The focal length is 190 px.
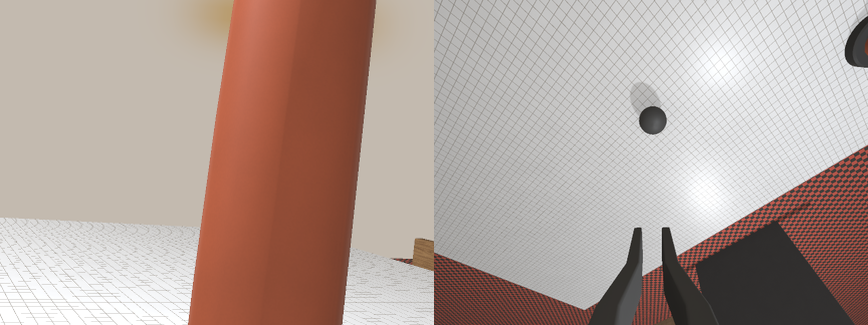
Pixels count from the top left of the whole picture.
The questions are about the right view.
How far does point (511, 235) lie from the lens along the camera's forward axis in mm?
605

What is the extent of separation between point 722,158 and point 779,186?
0.193 meters

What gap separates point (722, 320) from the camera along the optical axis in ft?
4.584

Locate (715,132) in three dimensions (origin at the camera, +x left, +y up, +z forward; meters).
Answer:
(-0.146, 0.070, 0.444)

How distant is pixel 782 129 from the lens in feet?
1.459

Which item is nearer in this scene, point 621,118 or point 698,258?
point 621,118

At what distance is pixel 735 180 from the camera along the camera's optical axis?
1.694 feet

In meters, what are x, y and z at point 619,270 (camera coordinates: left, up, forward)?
(0.116, -0.396, 0.714)

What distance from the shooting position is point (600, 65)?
14.53 inches

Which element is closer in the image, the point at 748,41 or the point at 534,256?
the point at 748,41

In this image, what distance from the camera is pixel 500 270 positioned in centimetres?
69.5

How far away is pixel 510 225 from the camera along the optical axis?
580 mm

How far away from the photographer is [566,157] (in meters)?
0.468

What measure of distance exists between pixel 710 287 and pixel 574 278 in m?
1.312

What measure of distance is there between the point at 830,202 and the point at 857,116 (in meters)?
1.449

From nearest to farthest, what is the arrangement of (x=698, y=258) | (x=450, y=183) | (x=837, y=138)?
(x=837, y=138), (x=450, y=183), (x=698, y=258)

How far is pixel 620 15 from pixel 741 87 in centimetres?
26.3
